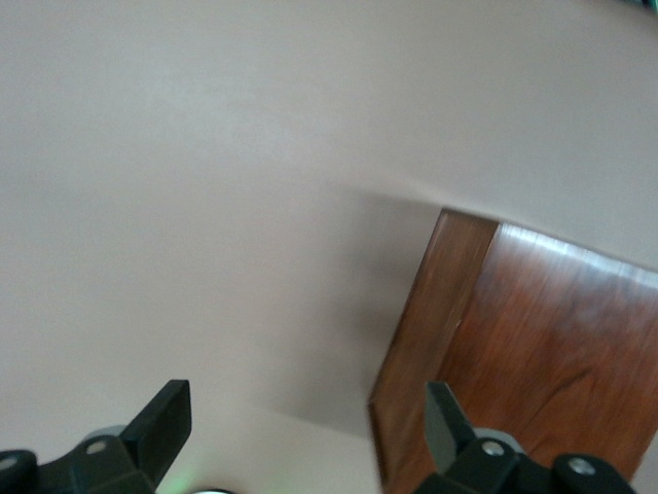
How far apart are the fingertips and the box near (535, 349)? 34.3cm
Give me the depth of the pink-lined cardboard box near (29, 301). no pink-lined cardboard box in this image
